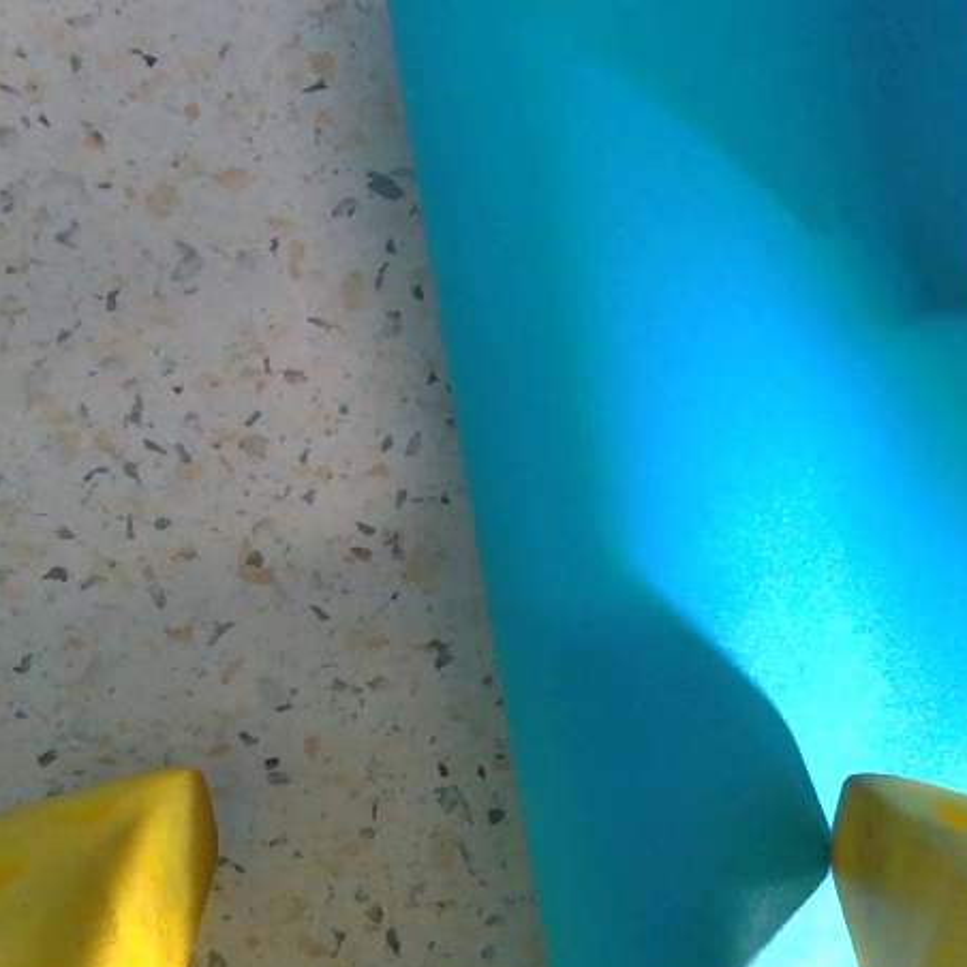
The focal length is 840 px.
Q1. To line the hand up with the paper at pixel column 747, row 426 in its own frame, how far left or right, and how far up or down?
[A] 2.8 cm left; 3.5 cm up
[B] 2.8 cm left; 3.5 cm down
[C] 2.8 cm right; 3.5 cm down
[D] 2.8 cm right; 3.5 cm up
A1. [D]

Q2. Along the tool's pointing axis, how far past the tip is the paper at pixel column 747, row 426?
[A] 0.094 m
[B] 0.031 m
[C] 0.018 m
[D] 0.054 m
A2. [B]

